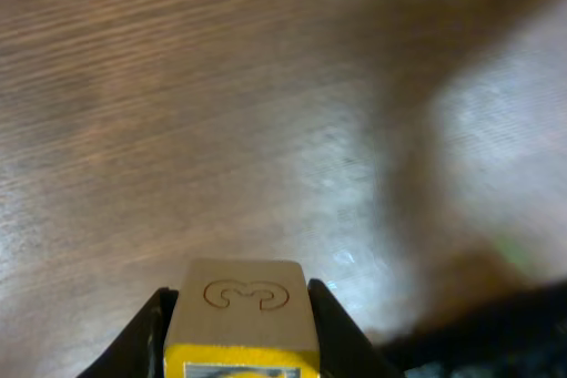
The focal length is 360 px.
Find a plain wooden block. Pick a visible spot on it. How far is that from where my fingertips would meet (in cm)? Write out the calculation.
Where the fingertips would meet: at (227, 306), depth ≈ 9.5 cm
Plain wooden block: at (242, 328), depth ≈ 6.8 cm
Ahead = object depth - fingertip depth = 6.8 - 9.5 = -2.7 cm
Right of the fingertips ≈ 0.3 cm
Down from the fingertips ≈ -0.5 cm
Distance = sqrt(ahead^2 + right^2 + down^2) = sqrt((-2.7)^2 + 0.3^2 + (-0.5)^2) = 2.8 cm
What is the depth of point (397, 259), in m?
0.210
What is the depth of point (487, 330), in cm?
25.7
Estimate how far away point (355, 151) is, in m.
0.166
